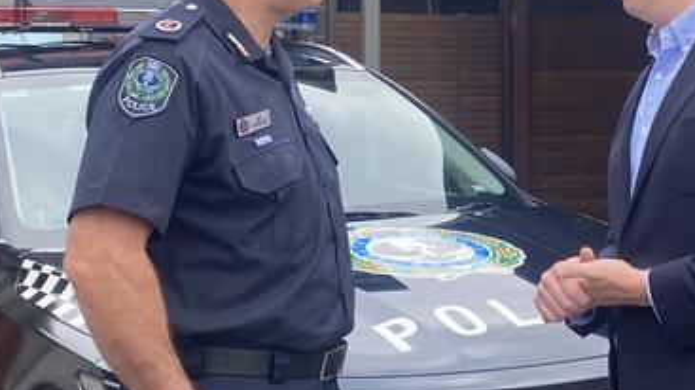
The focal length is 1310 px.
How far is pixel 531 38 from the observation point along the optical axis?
1209 centimetres

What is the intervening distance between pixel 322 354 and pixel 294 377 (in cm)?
8

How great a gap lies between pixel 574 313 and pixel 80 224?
86cm

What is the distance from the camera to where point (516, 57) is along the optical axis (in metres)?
11.9

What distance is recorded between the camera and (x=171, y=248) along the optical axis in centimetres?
230

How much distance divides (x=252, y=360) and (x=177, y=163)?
376 millimetres

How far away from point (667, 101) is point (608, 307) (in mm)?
398

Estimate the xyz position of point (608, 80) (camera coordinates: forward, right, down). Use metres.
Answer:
(12.26, 2.47, -1.08)

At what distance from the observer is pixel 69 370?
9.77ft

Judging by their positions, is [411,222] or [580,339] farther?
[411,222]

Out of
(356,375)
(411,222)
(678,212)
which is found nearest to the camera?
(678,212)

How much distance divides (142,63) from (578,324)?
94 cm

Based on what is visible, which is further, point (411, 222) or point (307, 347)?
point (411, 222)

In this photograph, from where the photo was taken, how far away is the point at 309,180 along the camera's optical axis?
2413 mm

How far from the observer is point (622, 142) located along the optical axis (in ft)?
7.99

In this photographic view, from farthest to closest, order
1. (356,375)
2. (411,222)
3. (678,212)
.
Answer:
(411,222)
(356,375)
(678,212)

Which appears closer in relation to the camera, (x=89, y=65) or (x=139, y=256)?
(x=139, y=256)

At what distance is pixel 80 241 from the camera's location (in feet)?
7.23

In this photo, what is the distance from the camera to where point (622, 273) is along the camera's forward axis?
2.16m

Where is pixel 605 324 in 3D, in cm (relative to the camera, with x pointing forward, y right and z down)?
(249, 49, 25)

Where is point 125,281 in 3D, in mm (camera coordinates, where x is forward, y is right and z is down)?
(2177, -360, 140)

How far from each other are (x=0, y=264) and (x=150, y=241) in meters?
1.41

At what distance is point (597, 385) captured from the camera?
10.1ft
